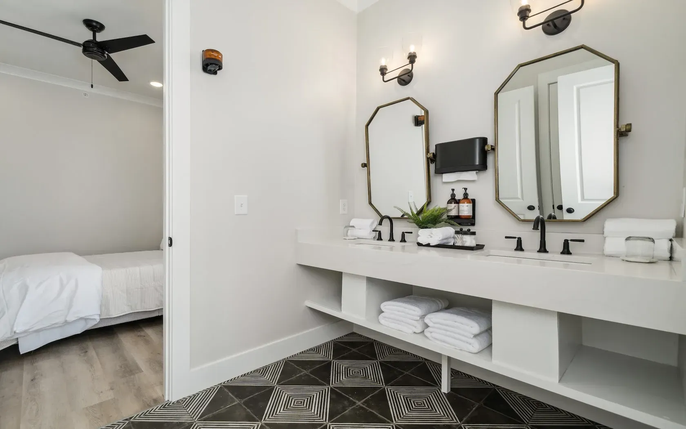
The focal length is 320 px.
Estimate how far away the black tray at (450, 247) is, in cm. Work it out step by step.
Edges: (418, 245), (484, 247)
Actual span ≈ 36.8 cm
Span in the image = √((484 − 418)² + (247 − 245)²) = 66 px
Depth = focal length × actual span / span in the image = 320 × 36.8 / 66 = 178.4 cm
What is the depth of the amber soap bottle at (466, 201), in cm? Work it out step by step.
Edges: (466, 187), (466, 218)
Actual span ≈ 19.0 cm
Span in the image = 218 − 187 = 31 px
Depth = focal length × actual span / span in the image = 320 × 19.0 / 31 = 196.1 cm
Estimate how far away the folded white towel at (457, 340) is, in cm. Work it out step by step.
Edges: (424, 334), (491, 338)
Actual span ≈ 32.6 cm
Span in the image = √((491 − 424)² + (338 − 334)²) = 67 px
Depth = focal length × actual span / span in the image = 320 × 32.6 / 67 = 155.7 cm
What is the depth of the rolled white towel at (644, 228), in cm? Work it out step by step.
Edges: (603, 227), (675, 229)
Actual span ≈ 30.7 cm
Span in the image = √((675 − 603)² + (229 − 227)²) = 72 px
Depth = focal length × actual span / span in the image = 320 × 30.7 / 72 = 136.4 cm
